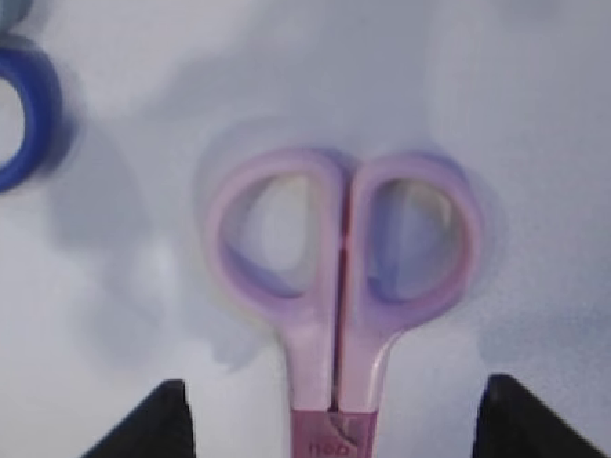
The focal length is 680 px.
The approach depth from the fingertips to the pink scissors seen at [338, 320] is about 0.02 m.
